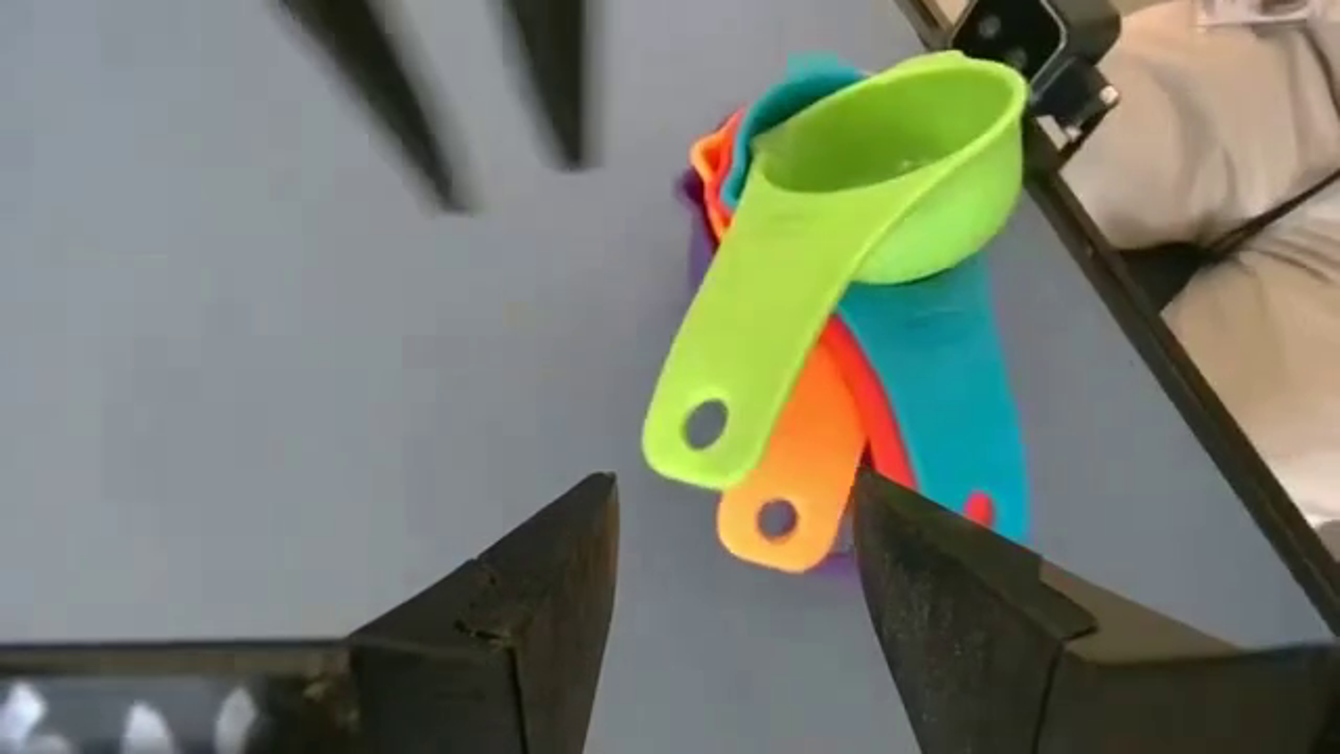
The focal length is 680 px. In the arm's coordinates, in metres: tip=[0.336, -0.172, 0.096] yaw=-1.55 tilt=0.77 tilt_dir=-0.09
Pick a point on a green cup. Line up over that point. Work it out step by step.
Green cup: at (867, 137)
Going straight down, the gripper lands at: (674, 587)
Offset right in the image ≈ 0.045 m
Offset up in the image ≈ 0.108 m
Image right, in the arm's axes = (cos(yaw), sin(yaw)) = (cos(-1.55), sin(-1.55)) = (0.021, -1.000)
Image up, in the arm's axes = (-sin(yaw), cos(yaw)) = (1.000, 0.021)
Move = offset right * image right + offset up * image up = 0.045 * (0.021, -1.000) + 0.108 * (1.000, 0.021) = (0.109, -0.043) m
Target = tip + move = (0.336, -0.172) + (0.109, -0.043) = (0.445, -0.215) m
Distance to move = sqrt(0.109^2 + (-0.043)^2) = 0.117 m
Lined up already (within 0.02 m)? 0.117 >= 0.02, so no
